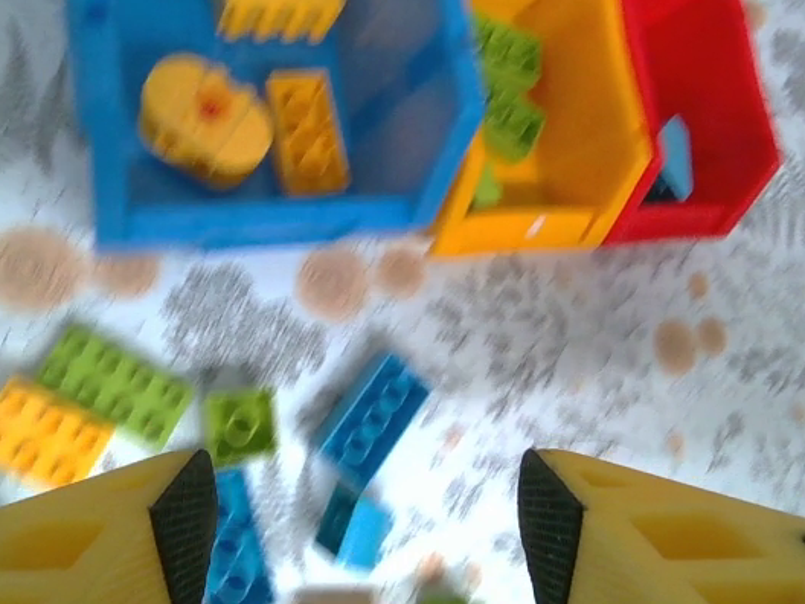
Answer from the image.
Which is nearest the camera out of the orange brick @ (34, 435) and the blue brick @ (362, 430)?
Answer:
The orange brick
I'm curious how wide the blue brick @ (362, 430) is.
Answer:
3.5 centimeters
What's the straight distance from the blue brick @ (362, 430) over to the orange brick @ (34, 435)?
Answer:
14.5 centimeters
